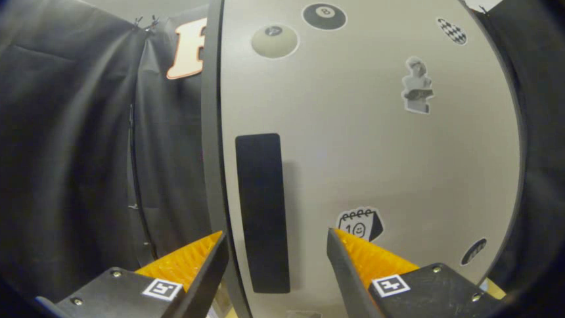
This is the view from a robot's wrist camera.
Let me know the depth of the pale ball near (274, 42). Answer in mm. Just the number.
174

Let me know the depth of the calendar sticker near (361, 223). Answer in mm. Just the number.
171

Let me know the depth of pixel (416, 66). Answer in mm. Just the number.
164

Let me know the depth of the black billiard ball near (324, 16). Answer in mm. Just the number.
170

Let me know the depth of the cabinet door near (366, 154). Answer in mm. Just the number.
170

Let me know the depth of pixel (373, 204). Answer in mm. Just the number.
170

